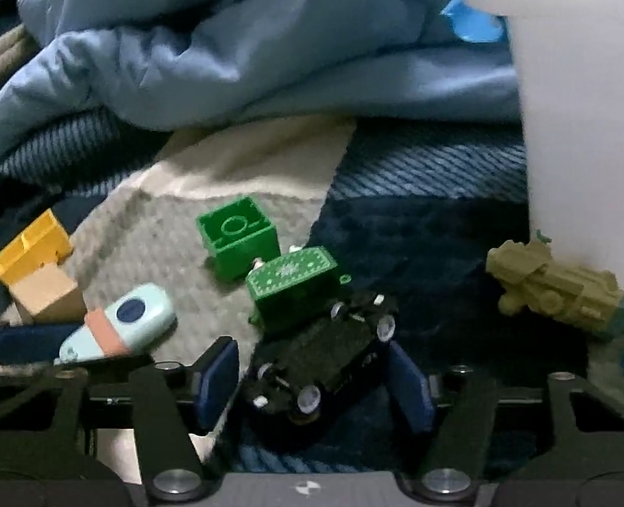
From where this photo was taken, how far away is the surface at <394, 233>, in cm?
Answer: The depth is 22.3 cm.
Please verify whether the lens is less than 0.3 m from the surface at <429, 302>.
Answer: Yes
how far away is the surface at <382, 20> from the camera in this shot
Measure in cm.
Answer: 23.9 cm.
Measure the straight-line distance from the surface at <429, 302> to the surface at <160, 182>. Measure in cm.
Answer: It comes to 19.9 cm.
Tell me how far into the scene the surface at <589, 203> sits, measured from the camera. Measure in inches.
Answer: Close to 5.6 in.
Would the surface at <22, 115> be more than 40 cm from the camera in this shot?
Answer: No
